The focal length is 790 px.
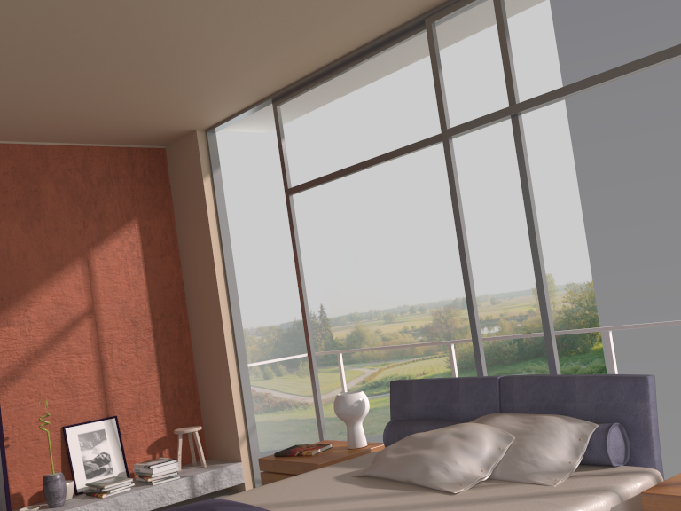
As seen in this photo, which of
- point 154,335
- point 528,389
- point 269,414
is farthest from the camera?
point 269,414

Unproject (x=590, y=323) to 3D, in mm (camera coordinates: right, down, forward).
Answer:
(7544, 2051, 23647)

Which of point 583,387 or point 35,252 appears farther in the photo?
point 35,252

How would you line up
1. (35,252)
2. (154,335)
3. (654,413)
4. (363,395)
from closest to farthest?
(654,413)
(363,395)
(35,252)
(154,335)

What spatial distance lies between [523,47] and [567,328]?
8682 millimetres

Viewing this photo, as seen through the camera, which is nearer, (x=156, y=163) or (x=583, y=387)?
(x=583, y=387)

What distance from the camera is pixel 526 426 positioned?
11.9 ft

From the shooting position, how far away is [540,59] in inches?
955

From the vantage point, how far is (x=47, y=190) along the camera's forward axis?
654 cm

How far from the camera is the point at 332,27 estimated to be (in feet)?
16.1

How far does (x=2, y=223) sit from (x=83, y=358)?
1.27m

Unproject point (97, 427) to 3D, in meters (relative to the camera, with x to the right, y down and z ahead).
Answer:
(-2.01, 1.42, 6.47)

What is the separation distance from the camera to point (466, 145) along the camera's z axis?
78.9ft

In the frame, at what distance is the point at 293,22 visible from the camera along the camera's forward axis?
15.6ft

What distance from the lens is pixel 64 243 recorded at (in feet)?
21.5

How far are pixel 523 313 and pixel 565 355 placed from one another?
177cm

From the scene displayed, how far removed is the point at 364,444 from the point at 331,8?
8.57 feet

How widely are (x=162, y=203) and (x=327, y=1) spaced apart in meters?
3.26

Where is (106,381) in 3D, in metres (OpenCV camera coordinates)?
(-1.97, 1.07, 6.61)

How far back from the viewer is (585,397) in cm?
368

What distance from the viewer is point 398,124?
2408cm

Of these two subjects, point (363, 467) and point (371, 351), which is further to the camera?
point (371, 351)

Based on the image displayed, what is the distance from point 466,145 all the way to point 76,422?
19228 millimetres
